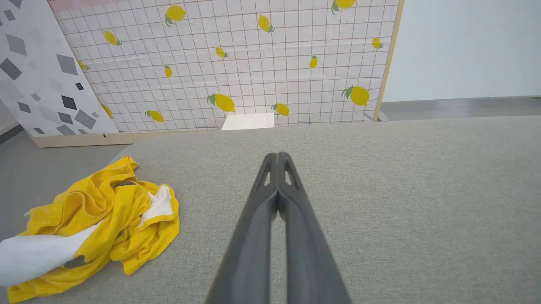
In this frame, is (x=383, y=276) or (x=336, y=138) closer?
(x=383, y=276)

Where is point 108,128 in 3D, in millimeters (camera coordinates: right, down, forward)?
(-805, -83, 1009)

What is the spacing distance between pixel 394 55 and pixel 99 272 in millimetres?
1198

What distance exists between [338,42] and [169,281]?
0.843 meters

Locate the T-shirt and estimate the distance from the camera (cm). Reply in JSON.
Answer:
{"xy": [97, 219], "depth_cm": 19.1}

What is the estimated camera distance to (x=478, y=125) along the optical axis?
0.381 metres

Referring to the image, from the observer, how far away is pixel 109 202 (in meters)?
0.206

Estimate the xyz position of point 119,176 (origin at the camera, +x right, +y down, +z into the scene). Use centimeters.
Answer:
(-17.8, 3.8, 24.0)

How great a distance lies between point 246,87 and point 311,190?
68.9 cm

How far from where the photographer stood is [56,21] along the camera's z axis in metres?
0.720

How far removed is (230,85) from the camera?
2.849 feet

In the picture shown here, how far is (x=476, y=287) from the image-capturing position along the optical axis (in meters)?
0.169

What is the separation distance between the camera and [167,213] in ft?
0.772

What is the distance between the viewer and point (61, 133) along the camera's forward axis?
103.4 cm

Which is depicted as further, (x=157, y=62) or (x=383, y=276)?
(x=157, y=62)

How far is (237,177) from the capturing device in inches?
12.06

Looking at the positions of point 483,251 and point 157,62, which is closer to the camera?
point 483,251

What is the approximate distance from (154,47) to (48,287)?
2.707 ft
